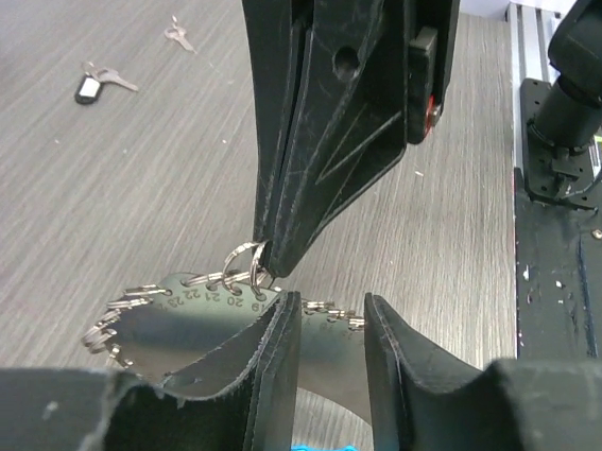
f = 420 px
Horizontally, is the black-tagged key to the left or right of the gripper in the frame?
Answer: Left
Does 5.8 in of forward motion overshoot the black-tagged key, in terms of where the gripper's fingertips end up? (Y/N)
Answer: N
